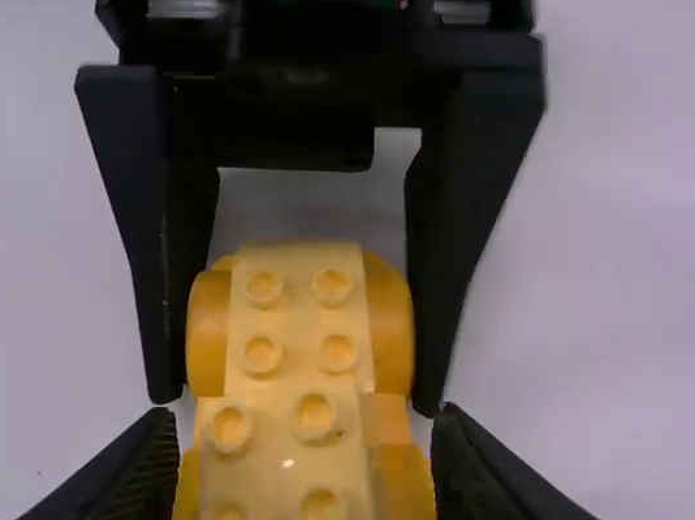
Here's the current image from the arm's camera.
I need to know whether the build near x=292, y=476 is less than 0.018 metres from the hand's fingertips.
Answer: yes
